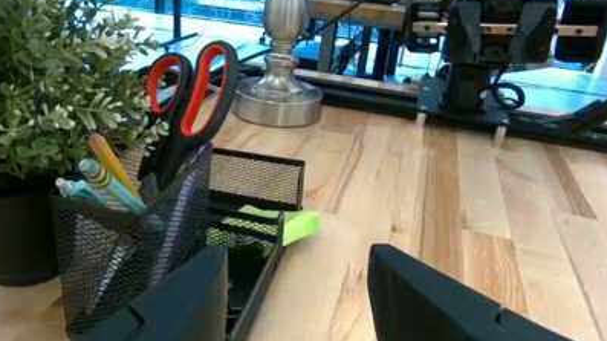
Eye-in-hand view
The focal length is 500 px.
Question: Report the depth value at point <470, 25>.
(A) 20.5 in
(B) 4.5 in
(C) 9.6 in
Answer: (A) 20.5 in

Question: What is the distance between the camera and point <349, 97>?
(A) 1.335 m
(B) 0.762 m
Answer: (B) 0.762 m

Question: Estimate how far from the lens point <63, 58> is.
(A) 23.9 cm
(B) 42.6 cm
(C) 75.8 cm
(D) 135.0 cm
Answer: (A) 23.9 cm

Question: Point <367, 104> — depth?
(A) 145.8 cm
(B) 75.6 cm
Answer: (B) 75.6 cm

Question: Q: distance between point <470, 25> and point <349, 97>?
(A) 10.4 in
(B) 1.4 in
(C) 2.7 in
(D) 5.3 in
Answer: (A) 10.4 in

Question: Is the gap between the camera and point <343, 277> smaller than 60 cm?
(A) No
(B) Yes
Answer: (B) Yes

